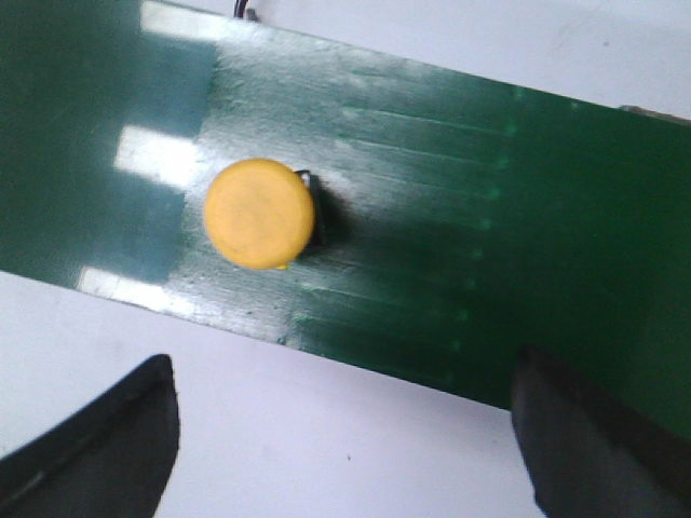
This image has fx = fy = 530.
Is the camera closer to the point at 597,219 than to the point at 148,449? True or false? False.
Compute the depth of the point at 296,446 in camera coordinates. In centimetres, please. 32.9
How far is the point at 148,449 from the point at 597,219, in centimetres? 21.7
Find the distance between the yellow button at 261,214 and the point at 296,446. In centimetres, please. 20.2
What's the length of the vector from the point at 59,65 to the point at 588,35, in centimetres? 28.3
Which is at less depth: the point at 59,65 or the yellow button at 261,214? yellow button at 261,214
